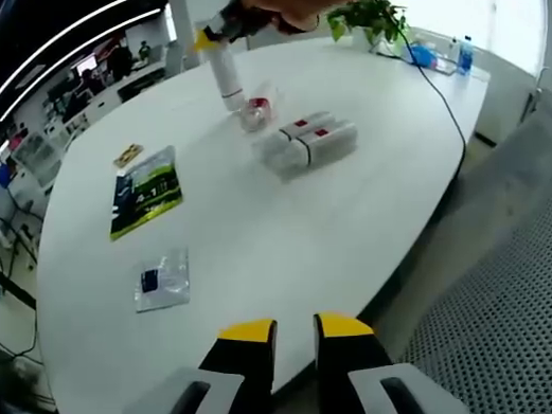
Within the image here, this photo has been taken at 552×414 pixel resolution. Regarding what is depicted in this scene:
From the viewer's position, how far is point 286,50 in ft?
2.924

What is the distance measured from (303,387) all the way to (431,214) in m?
0.202

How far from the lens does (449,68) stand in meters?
0.624

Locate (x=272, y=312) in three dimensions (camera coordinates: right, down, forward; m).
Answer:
(-0.004, 0.080, 0.158)

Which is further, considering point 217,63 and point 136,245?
point 217,63

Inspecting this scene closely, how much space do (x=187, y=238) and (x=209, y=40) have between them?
11.26 inches

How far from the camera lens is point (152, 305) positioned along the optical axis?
0.171 m

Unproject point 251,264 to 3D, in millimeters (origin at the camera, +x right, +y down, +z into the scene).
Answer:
(-21, 49, 189)

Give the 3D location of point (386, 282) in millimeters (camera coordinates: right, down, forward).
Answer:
(90, 62, 161)

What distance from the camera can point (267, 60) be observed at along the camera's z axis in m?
0.743

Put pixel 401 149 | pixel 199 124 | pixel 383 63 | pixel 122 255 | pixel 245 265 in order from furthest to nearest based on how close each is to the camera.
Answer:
pixel 383 63
pixel 199 124
pixel 401 149
pixel 122 255
pixel 245 265

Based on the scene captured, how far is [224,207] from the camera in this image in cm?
23.9

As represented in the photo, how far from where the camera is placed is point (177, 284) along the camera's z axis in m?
0.184

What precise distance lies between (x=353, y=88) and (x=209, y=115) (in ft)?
1.042

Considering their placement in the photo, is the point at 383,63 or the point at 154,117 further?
the point at 383,63

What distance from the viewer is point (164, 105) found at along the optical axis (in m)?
0.555

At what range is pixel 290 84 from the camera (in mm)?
484

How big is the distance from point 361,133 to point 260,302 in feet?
0.868

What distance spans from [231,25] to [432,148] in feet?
1.113

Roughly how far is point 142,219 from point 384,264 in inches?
10.61

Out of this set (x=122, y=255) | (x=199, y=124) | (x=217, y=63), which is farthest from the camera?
(x=199, y=124)

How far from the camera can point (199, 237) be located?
216mm

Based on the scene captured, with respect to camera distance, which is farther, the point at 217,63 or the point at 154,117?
the point at 154,117
